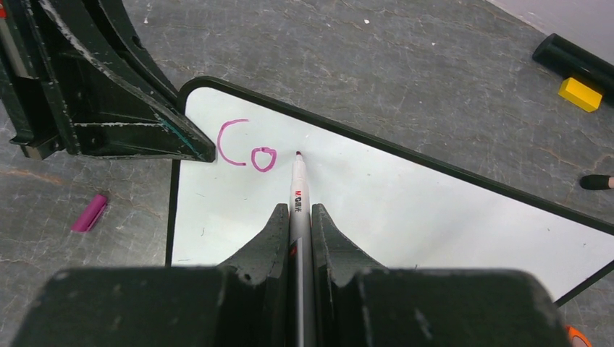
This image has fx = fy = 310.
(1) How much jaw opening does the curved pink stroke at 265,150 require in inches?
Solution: Approx. 0.6 in.
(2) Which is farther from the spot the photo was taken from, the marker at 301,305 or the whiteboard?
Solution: The whiteboard.
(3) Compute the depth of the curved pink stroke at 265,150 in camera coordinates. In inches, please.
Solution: Approx. 7.8 in.
